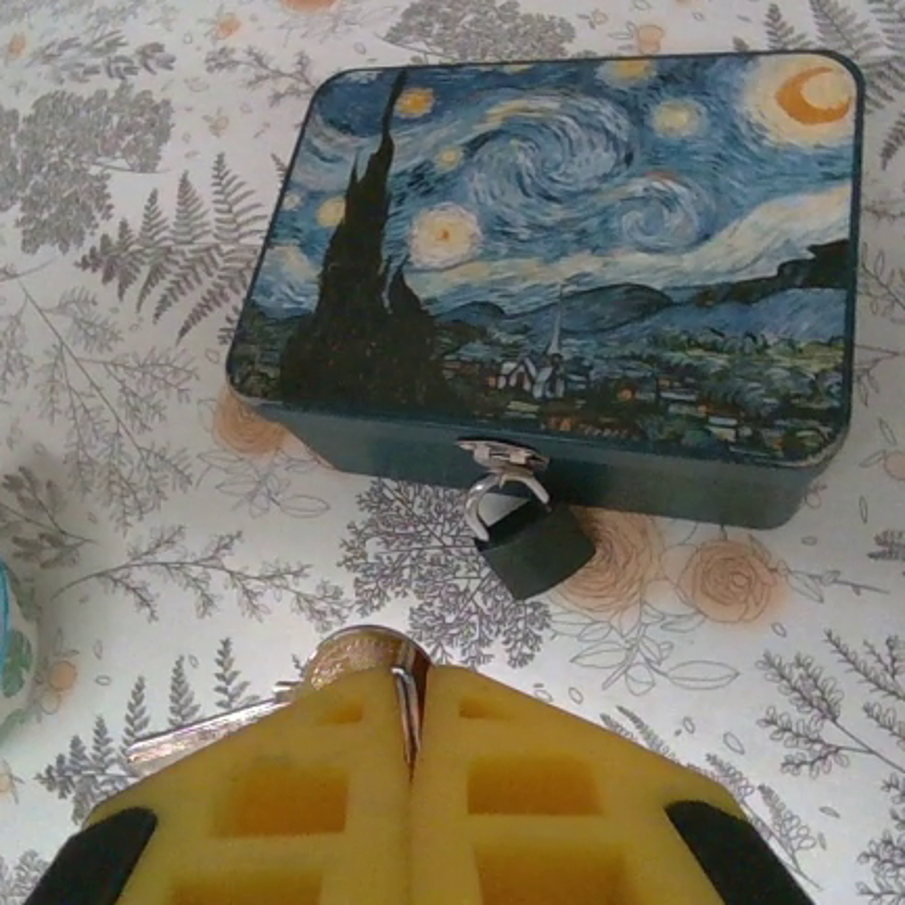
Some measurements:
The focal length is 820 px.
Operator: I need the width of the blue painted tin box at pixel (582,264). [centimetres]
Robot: Around 17.2 cm, I'd say.
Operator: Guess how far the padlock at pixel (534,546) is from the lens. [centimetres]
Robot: Around 25.7 cm.
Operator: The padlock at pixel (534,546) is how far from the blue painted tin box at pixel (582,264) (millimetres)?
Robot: approx 89 mm
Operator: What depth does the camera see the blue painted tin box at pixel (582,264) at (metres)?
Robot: 0.231 m or so.
